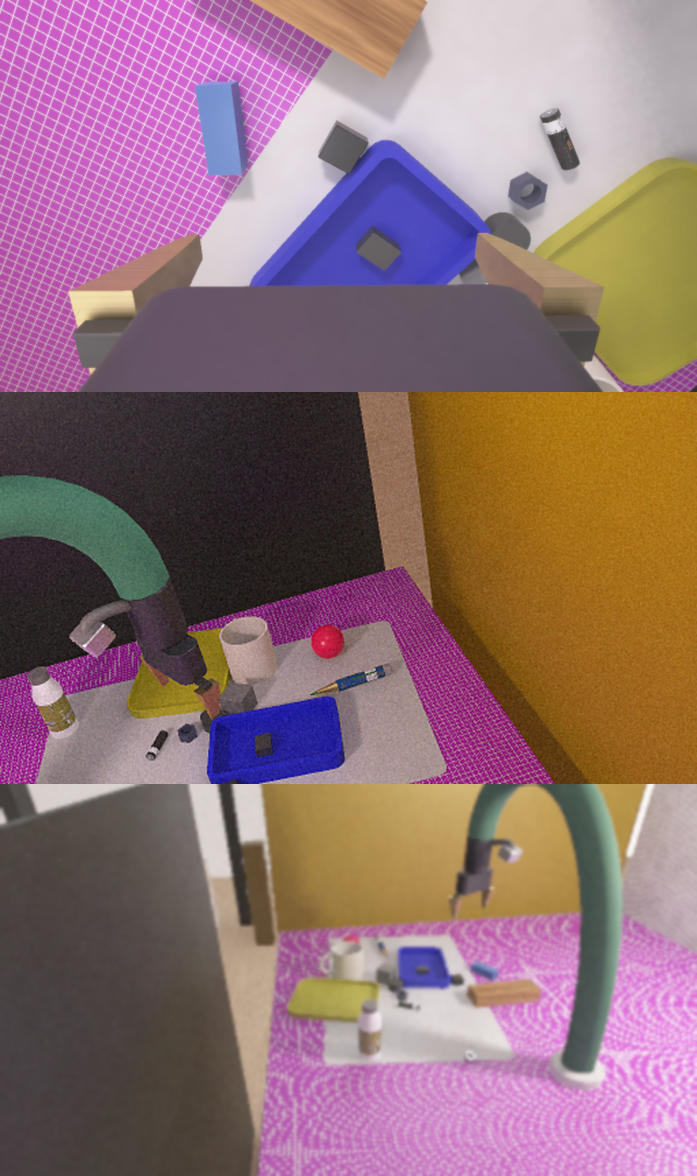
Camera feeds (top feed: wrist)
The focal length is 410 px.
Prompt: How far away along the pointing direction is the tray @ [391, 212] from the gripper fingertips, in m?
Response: 0.189 meters

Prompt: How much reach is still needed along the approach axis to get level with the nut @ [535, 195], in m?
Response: 0.185 meters

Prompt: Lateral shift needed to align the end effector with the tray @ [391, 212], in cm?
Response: 4.5 centimeters right

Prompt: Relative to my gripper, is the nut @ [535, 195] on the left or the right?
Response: Right

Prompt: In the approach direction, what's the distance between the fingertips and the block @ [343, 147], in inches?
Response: 6.7 inches

